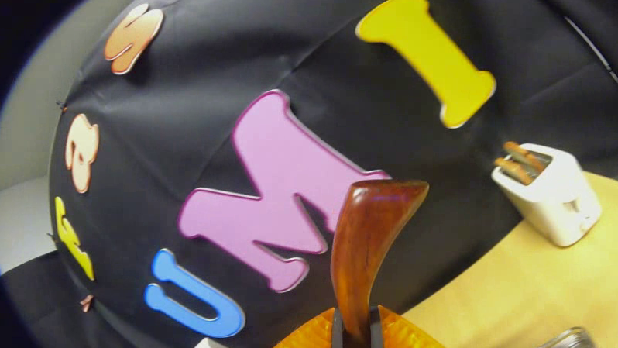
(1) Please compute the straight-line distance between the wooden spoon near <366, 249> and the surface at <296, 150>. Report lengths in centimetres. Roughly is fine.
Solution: The straight-line distance between the wooden spoon near <366, 249> and the surface at <296, 150> is 35 cm.
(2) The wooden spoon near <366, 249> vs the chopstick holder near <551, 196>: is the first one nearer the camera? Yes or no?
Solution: yes
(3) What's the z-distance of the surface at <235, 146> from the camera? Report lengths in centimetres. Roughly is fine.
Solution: The depth of the surface at <235, 146> is 43 cm.
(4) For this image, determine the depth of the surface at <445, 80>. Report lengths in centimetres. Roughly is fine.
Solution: The camera is separated from the surface at <445, 80> by 38 cm.
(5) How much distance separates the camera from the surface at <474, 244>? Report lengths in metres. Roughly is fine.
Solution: From the viewpoint of this photo, the surface at <474, 244> is 0.46 m away.
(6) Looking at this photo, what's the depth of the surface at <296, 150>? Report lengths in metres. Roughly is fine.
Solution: Measured from the camera, the surface at <296, 150> is 0.42 m away.
